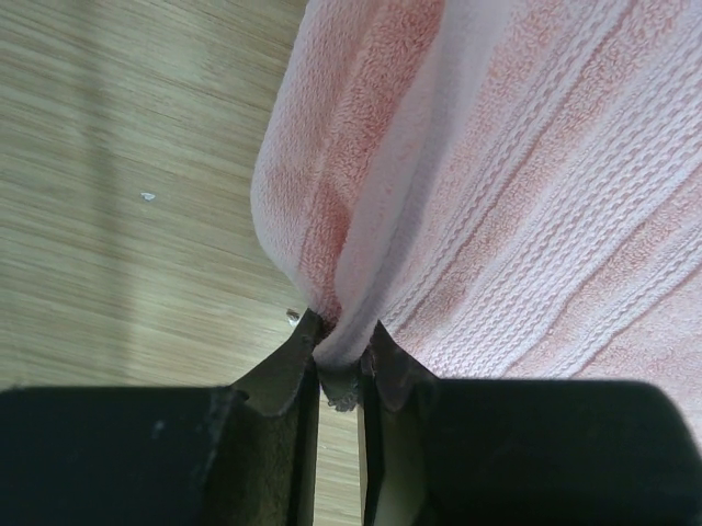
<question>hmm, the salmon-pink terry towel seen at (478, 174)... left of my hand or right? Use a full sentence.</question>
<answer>To bring the tool in line with the salmon-pink terry towel seen at (478, 174), nudge it right.</answer>
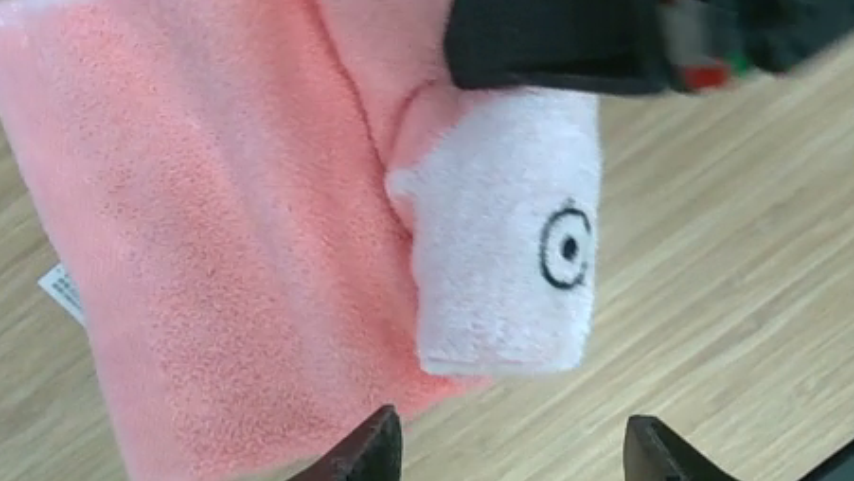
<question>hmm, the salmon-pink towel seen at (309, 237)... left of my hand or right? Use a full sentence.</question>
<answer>To bring the tool in line with the salmon-pink towel seen at (309, 237), nudge it left.</answer>
